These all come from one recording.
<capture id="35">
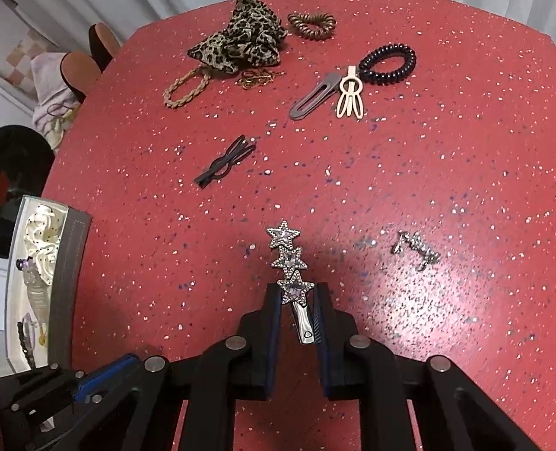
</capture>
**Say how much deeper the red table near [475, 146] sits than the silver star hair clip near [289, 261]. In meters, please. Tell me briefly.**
My estimate is 0.023 m.

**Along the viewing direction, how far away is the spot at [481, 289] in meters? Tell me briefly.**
That's 0.134 m.

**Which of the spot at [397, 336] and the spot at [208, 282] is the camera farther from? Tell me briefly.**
The spot at [208, 282] is further away.

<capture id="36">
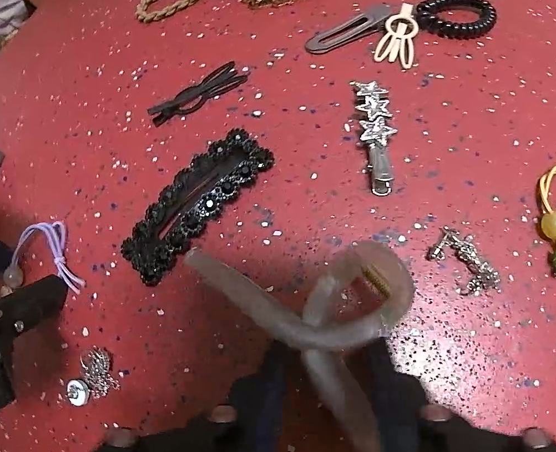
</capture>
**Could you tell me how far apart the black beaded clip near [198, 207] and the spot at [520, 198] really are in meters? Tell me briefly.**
That's roughly 0.149 m.

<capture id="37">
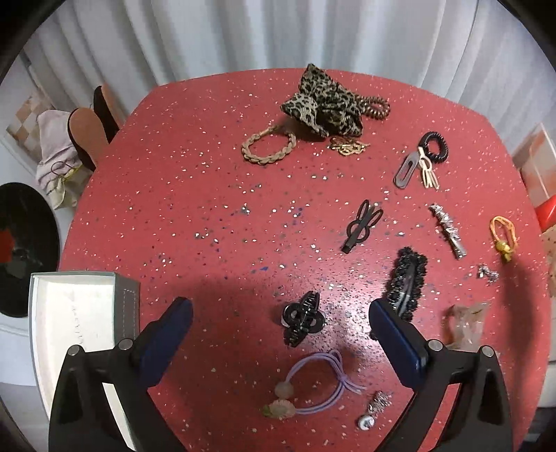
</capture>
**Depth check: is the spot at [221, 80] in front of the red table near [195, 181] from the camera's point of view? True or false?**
False.

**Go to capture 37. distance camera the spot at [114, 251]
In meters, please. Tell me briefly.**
It's roughly 0.181 m from the lens.

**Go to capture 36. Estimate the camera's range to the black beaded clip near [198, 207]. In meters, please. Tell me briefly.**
The depth is 0.144 m.

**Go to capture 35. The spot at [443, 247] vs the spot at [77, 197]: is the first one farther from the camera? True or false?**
False.

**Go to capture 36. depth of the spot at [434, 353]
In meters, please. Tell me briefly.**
It's 0.117 m away.

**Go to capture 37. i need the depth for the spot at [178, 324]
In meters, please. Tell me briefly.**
Around 0.087 m.

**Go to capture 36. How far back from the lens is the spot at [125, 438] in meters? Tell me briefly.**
0.064 m.

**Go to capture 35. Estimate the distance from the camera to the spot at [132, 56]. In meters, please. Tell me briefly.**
About 0.347 m.

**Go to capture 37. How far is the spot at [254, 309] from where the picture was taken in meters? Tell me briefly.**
0.156 m.

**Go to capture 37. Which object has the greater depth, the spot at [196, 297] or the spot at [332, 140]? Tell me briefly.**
The spot at [332, 140] is deeper.

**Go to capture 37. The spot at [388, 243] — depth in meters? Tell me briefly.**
0.169 m from the camera.

